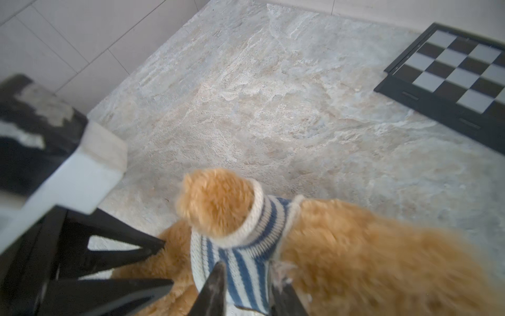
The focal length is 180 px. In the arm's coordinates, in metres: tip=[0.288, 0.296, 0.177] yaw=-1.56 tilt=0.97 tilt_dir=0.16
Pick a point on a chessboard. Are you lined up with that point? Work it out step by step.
Chessboard: pixel (446, 77)
Going straight down, the gripper lands at: (267, 271)
Offset right in the picture ≈ 0.270 m
Offset up in the picture ≈ 0.223 m
Picture right, in the arm's axes = (cos(yaw), sin(yaw)) = (cos(-1.56), sin(-1.56)) = (0.011, -1.000)
Picture up, in the arm's axes = (-sin(yaw), cos(yaw)) = (1.000, 0.011)
Move = offset right · picture right + offset up · picture up = 0.270 · (0.011, -1.000) + 0.223 · (1.000, 0.011) = (0.226, -0.268) m
Target = tip + move = (0.288, 0.296) + (0.226, -0.268) = (0.514, 0.028) m
Distance to move = √(0.226² + (-0.268)²) = 0.351 m
Lined up (within 0.02 m)? 0.351 ≥ 0.02, so no
